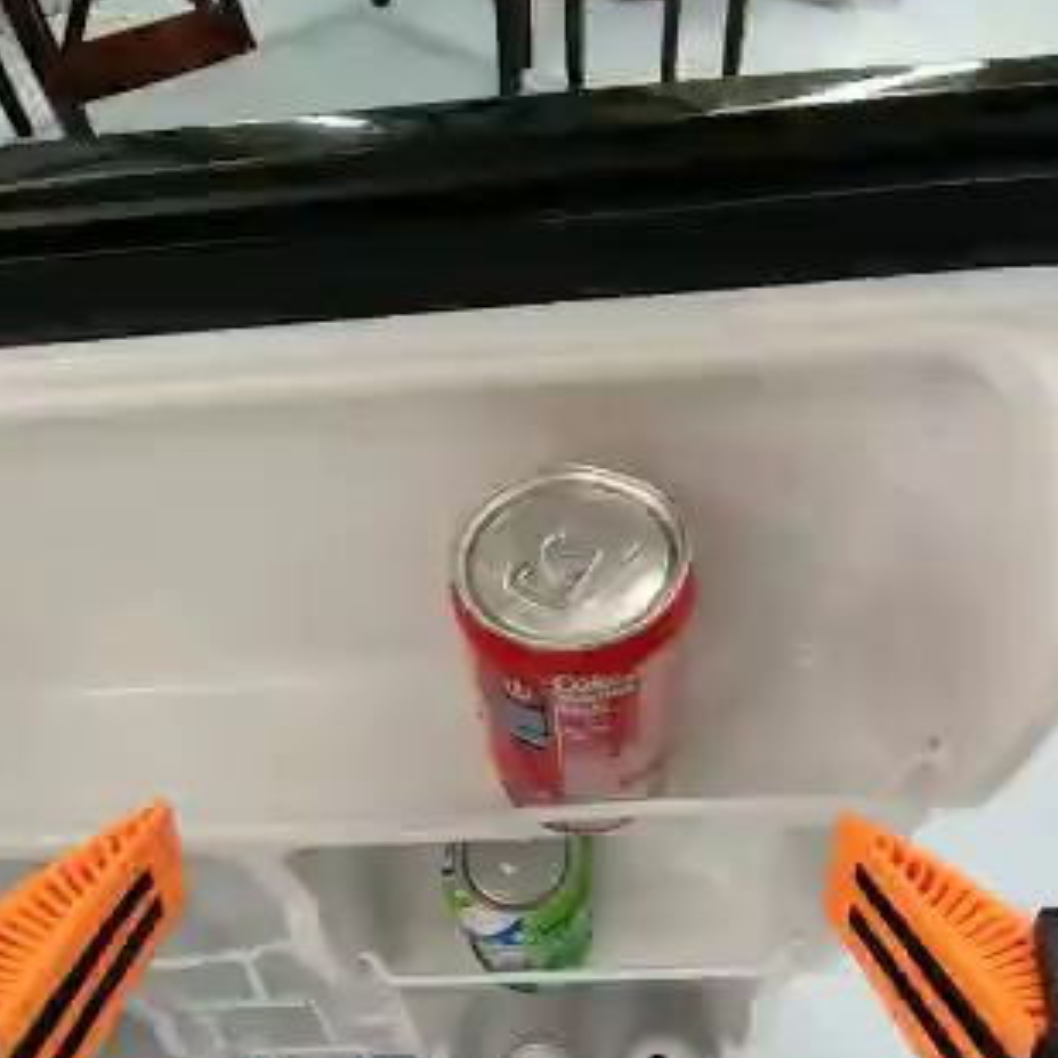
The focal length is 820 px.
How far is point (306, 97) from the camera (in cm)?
210.1
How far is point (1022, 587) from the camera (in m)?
0.17
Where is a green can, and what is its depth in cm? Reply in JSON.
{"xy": [518, 891], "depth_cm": 32.8}
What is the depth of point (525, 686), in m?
0.18
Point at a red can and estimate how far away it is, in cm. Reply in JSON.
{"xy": [570, 566], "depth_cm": 18.1}
